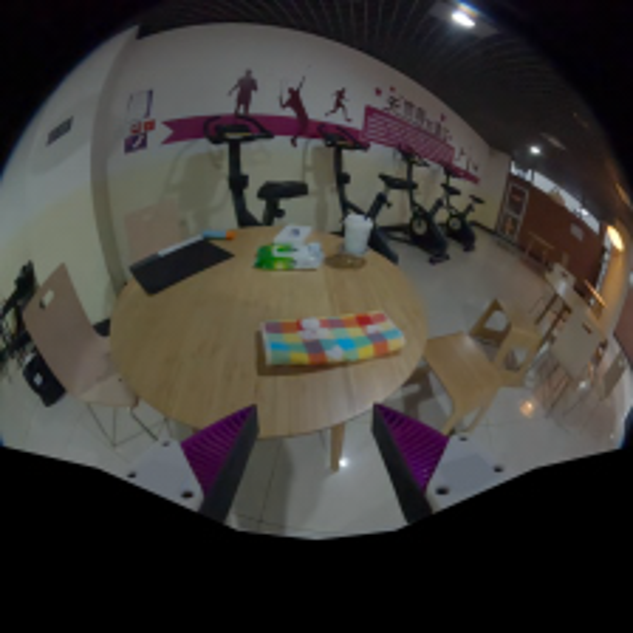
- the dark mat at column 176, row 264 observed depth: 71cm.
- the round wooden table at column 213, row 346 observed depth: 47cm.
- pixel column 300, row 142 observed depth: 207cm.
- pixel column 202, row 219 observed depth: 201cm.
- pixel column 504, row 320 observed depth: 215cm.
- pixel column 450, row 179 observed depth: 392cm.
